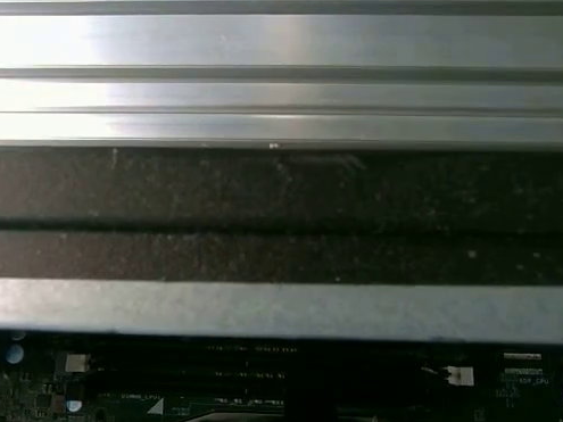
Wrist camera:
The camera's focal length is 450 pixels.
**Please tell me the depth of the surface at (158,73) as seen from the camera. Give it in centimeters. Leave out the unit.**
23.0

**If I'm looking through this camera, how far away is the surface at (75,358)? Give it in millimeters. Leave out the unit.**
167

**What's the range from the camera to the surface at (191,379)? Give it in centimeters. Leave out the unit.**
18.2

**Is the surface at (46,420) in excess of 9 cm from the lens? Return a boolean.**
true

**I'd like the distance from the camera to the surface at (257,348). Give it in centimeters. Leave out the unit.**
18.5

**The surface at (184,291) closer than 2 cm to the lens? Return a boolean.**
false

